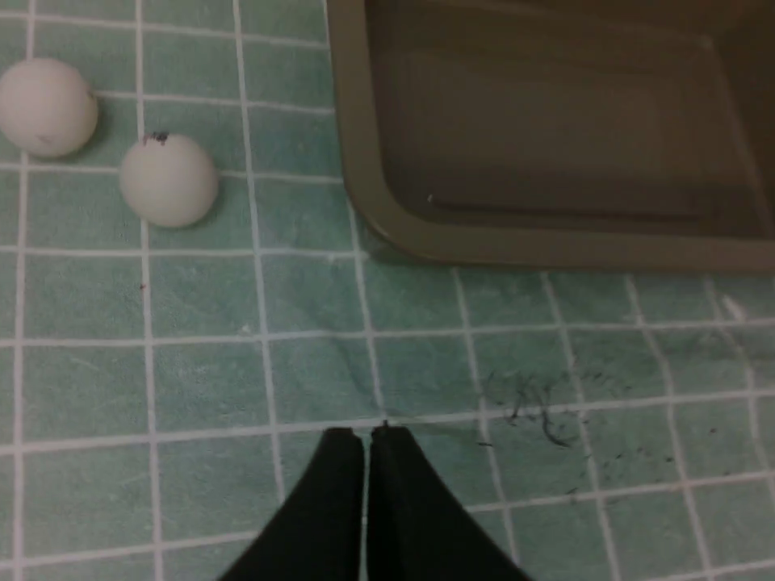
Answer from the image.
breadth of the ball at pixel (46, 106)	38 mm.
